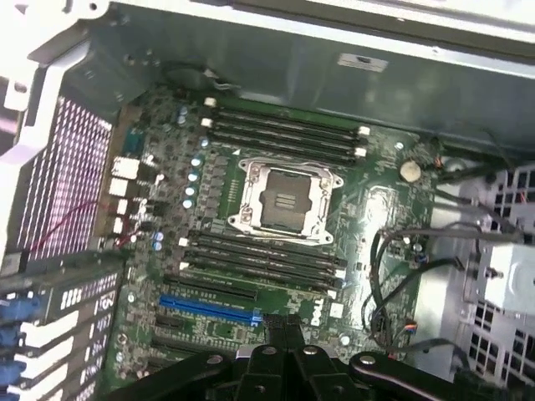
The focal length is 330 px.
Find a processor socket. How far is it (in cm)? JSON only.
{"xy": [287, 195], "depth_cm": 32.0}
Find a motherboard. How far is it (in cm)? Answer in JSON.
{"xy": [261, 202], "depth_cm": 31.8}
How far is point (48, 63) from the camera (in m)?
0.192
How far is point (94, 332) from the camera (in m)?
0.286
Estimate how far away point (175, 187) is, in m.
0.324
